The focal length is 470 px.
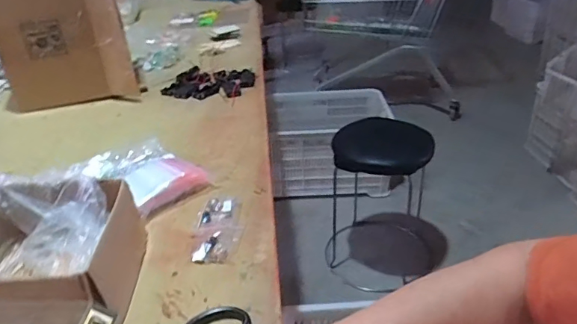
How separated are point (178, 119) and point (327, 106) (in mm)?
1333

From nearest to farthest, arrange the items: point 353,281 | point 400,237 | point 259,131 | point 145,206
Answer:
1. point 145,206
2. point 259,131
3. point 353,281
4. point 400,237

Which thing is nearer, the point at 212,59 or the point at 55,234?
the point at 55,234

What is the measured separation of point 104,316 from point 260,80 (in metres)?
0.754

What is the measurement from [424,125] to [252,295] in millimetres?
2222

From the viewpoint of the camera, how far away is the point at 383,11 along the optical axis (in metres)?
2.711

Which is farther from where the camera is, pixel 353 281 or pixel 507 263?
pixel 353 281

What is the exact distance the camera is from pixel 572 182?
1.927 meters

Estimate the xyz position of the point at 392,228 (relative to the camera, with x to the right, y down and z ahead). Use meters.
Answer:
(0.393, 0.254, 1.767)

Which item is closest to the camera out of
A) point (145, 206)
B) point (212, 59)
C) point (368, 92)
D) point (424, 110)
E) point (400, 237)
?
point (145, 206)

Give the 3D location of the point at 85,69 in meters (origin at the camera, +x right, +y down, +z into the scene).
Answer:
(-0.436, -0.200, 1.000)

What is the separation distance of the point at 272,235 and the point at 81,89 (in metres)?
0.657

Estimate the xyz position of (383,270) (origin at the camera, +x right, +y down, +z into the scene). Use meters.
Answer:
(0.327, 0.377, 1.612)

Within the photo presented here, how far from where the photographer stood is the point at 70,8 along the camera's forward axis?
0.932 m

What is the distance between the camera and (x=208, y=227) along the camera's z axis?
614 millimetres

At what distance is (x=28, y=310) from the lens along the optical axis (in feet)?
1.408

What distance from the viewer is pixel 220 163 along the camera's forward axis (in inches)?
30.45

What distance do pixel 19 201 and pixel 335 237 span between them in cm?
126.3

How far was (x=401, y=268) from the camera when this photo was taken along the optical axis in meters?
1.638

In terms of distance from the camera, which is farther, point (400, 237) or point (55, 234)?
point (400, 237)

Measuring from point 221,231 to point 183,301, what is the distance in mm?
118

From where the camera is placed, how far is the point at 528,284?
14.77 inches

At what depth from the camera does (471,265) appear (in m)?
0.402
